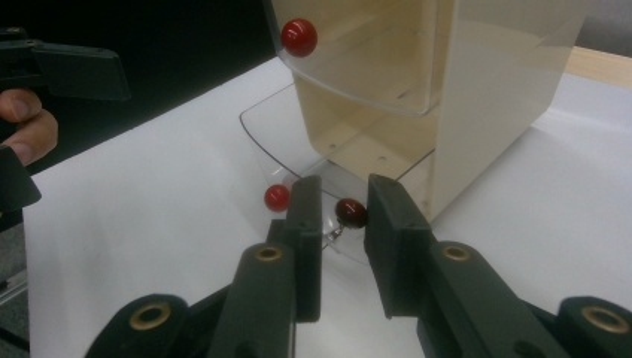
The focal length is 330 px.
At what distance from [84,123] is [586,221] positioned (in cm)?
48.4

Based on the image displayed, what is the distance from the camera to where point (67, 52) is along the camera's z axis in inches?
6.11

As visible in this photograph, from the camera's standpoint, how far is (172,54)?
1.305ft

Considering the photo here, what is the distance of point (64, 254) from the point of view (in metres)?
0.267

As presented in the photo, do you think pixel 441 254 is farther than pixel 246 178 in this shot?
No

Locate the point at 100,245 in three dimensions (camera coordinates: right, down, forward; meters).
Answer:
(-0.179, 0.055, 0.267)

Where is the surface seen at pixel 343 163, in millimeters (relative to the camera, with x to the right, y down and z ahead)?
(23, -13, 264)

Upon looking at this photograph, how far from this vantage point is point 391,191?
0.089m

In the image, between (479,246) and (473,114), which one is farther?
(479,246)

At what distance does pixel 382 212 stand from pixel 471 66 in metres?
0.099

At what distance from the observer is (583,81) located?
30.1 centimetres

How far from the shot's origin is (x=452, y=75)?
135 mm

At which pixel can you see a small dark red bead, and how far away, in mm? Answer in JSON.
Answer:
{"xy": [351, 211], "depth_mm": 87}

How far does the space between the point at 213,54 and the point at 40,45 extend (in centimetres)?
28.3

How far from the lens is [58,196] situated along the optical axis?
32.2cm

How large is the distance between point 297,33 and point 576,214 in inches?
8.34

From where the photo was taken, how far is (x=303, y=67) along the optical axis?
0.176 meters

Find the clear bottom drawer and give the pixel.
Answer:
(266, 137)

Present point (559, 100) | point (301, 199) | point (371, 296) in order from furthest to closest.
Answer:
point (559, 100), point (371, 296), point (301, 199)
